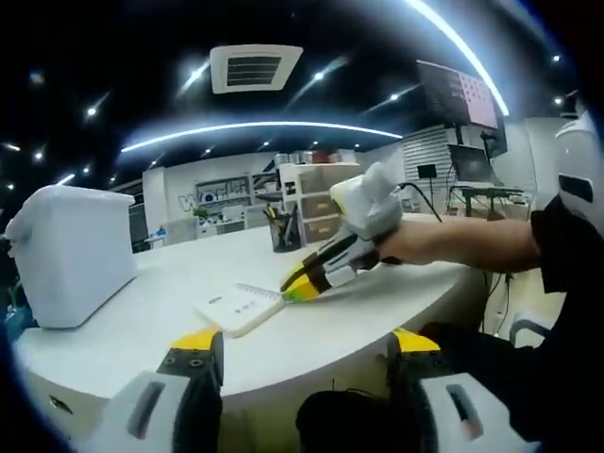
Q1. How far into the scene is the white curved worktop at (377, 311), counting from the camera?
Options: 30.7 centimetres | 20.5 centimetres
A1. 20.5 centimetres

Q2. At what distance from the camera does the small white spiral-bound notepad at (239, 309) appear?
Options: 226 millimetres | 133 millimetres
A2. 226 millimetres

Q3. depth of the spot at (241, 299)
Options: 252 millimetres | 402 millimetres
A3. 252 millimetres

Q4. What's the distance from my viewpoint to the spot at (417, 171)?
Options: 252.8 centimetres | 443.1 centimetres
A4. 443.1 centimetres

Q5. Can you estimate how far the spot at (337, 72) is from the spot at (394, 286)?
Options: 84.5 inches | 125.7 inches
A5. 125.7 inches

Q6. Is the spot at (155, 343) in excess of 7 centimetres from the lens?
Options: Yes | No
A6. Yes

